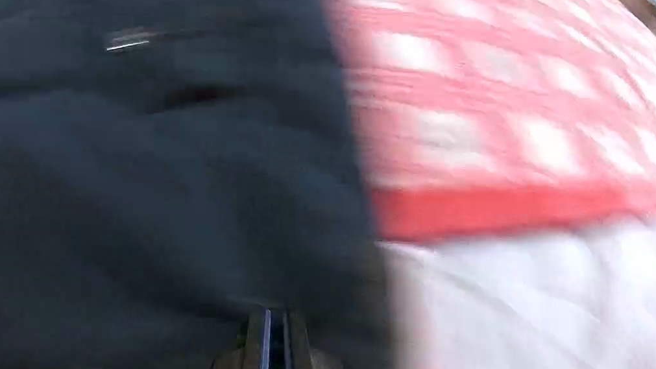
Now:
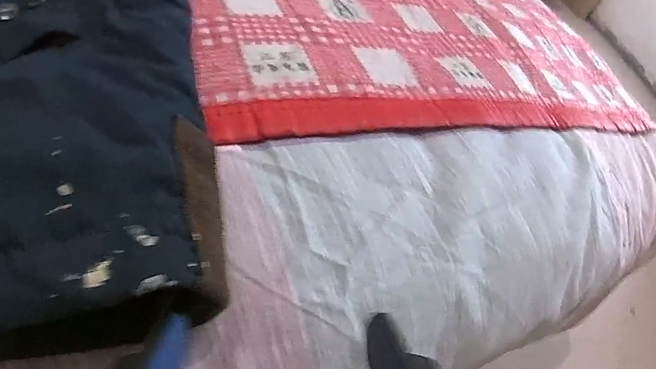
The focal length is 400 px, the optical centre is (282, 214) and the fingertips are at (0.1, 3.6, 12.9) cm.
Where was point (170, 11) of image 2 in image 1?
[318, 58]
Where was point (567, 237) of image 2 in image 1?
out of view
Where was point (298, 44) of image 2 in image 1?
[455, 109]
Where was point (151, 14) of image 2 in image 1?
[301, 61]
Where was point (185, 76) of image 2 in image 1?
[350, 155]
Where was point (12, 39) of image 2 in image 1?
[151, 82]
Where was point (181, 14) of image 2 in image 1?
[330, 62]
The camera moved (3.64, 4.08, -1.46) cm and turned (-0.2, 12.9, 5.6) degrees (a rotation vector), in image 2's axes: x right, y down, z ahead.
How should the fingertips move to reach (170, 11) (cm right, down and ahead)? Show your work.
Match in image 1: (318, 58)
Lens distortion: too large to triangulate
Depth by eye ≈ 20.4 cm
Right of the camera ≈ -6.5 cm
Down from the camera ≈ -11.7 cm
From the fingertips = (right, down, depth) - fingertips = (-6.5, -11.7, 20.4) - (0.1, 3.6, 12.9) = (-6.6, -15.3, 7.5) cm
Is that point where the fingertips would close? no
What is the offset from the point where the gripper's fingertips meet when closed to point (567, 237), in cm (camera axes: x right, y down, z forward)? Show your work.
Match in image 1: out of view, so can't triangulate
Depth by eye ≈ 22.3 cm
Right of the camera ≈ 19.6 cm
Down from the camera ≈ 1.6 cm
From the fingertips = (right, down, depth) - fingertips = (19.6, 1.6, 22.3) - (0.1, 3.6, 12.9) = (19.5, -2.0, 9.4) cm
Is that point where the fingertips would close? no
